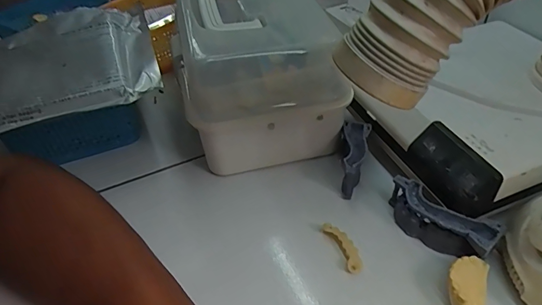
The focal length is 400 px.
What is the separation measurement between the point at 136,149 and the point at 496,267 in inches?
13.84

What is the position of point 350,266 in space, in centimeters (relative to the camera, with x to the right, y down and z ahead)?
(6.3, 9.0, 31.4)

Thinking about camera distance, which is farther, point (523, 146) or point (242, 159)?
point (242, 159)

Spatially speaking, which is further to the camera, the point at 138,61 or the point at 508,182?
the point at 138,61

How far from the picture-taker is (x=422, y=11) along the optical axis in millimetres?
209

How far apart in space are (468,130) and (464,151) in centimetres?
2.4

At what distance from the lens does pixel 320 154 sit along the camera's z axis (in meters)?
0.403

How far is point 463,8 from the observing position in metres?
0.209

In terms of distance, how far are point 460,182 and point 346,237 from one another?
9.9 centimetres

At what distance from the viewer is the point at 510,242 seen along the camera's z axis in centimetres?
29.9

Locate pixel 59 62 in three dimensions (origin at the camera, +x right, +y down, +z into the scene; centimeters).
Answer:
(-20.2, -8.6, 37.7)

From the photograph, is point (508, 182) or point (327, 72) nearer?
point (508, 182)

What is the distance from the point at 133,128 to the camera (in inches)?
15.94

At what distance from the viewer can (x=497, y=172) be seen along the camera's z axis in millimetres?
295

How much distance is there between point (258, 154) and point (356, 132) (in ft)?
0.322

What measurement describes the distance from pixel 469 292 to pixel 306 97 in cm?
19.6

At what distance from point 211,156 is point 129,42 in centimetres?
15.5

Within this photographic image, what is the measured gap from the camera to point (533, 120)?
0.333m

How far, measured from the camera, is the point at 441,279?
30.4 cm

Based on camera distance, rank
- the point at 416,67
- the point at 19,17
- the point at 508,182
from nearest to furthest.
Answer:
1. the point at 416,67
2. the point at 508,182
3. the point at 19,17

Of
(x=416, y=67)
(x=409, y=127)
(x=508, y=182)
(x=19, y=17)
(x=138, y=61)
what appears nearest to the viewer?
(x=416, y=67)

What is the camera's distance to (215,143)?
35.5cm

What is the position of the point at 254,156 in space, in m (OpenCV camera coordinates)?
(-0.016, 0.004, 0.382)
